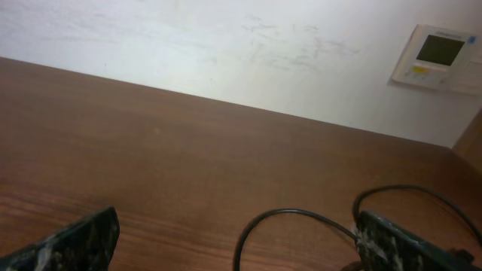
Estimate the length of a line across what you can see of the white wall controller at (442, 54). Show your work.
True span ~ 12.7 cm
Edges: (436, 88), (447, 29)
Apparent span = sqrt((447 - 436)**2 + (88 - 29)**2) = 60 px
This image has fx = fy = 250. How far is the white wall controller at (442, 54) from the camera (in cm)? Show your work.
Distance from the camera = focal length * true span / apparent span = 250 * 12.7 / 60 = 52.9 cm
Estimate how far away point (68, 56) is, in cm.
59.9
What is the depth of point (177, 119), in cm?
50.6
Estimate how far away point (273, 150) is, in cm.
47.2
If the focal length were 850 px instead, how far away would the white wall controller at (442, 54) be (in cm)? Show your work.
Distance from the camera = focal length * true span / apparent span = 850 * 12.7 / 60 = 179.9 cm
